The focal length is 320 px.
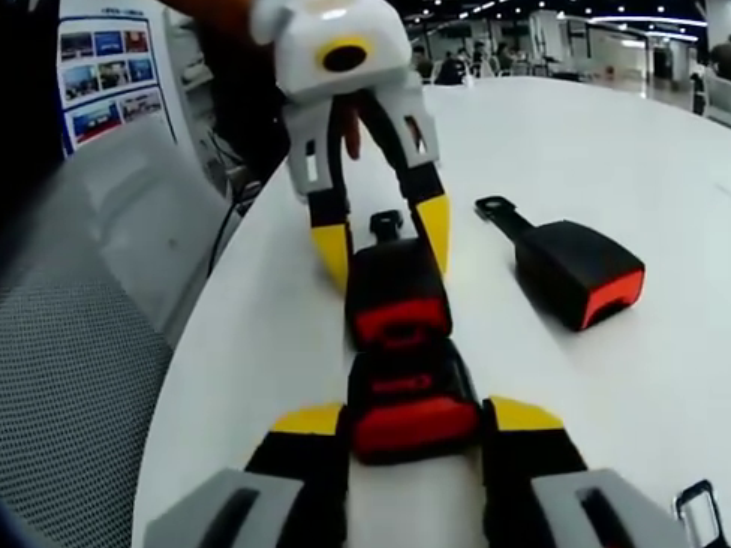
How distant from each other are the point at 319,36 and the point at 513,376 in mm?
182

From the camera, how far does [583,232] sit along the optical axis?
5.87 inches

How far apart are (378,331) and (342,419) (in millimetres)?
47

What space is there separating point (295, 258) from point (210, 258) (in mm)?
114

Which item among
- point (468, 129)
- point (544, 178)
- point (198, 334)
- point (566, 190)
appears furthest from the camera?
point (468, 129)

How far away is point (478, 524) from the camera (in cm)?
8.1

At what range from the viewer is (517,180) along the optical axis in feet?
0.918

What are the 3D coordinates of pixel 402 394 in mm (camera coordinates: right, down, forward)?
(13, 44, 110)

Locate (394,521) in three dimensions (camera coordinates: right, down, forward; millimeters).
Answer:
(7, 93, 91)

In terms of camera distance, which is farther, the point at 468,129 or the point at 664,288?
the point at 468,129

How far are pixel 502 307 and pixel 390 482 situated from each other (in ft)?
0.354

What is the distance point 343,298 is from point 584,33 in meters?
6.279

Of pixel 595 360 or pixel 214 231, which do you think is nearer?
pixel 595 360

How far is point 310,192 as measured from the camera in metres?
0.185

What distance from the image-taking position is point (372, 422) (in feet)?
0.345

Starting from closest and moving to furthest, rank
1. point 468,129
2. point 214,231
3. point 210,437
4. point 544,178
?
point 210,437 → point 544,178 → point 214,231 → point 468,129

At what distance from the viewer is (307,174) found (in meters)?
0.182

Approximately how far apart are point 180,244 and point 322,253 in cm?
18.0

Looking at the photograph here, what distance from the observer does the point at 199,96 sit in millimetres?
1838

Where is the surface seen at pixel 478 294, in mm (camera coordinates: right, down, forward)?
(65, 12, 174)

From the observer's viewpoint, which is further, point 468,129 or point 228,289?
point 468,129

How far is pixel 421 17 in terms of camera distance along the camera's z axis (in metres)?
4.357

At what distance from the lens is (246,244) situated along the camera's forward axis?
0.998ft
